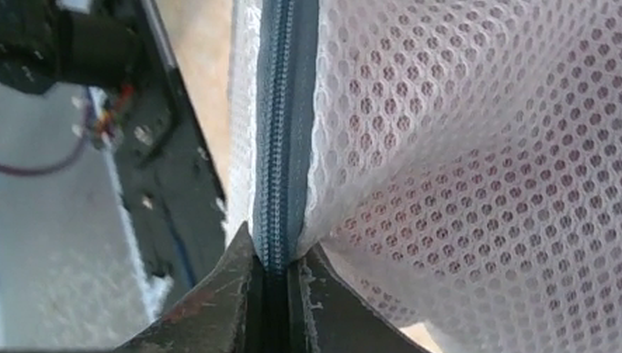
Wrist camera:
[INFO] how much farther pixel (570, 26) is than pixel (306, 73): 20 millimeters.
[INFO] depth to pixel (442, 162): 126 millimeters.
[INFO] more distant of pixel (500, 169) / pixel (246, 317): Pixel (500, 169).
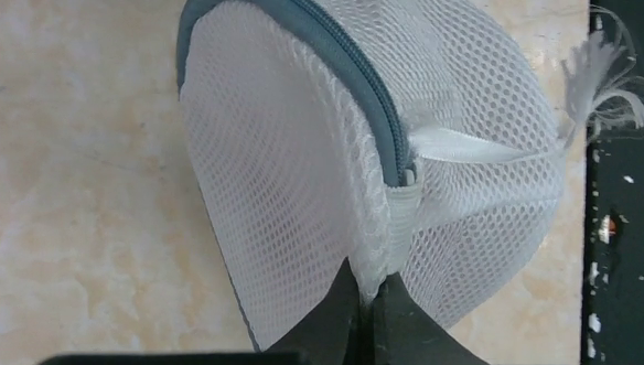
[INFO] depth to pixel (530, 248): 188 millimeters.
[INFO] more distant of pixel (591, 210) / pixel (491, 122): Pixel (591, 210).
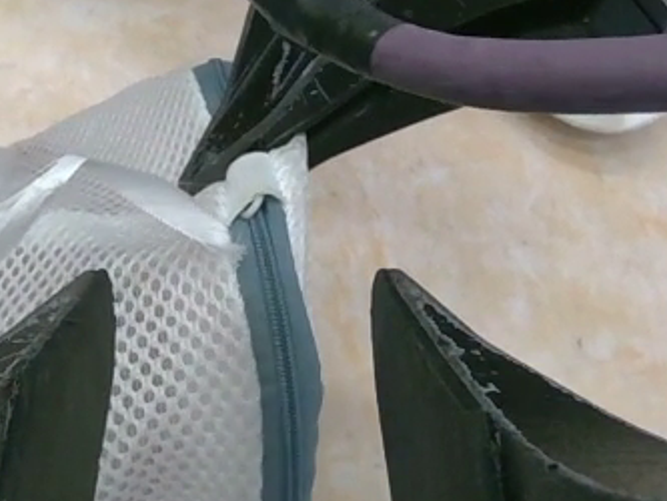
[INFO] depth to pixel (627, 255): 558 millimeters.
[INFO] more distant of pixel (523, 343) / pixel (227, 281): Pixel (523, 343).
